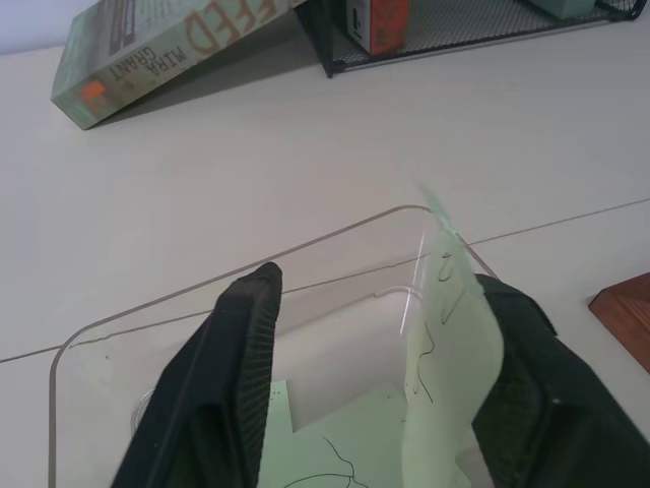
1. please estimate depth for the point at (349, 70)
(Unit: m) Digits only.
0.354
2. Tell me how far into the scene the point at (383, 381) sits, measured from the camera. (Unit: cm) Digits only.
16.5
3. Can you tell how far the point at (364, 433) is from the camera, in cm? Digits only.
15.0
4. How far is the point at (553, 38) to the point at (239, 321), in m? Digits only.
0.426
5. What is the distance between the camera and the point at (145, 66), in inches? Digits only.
12.3
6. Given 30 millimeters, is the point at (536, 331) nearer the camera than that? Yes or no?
no
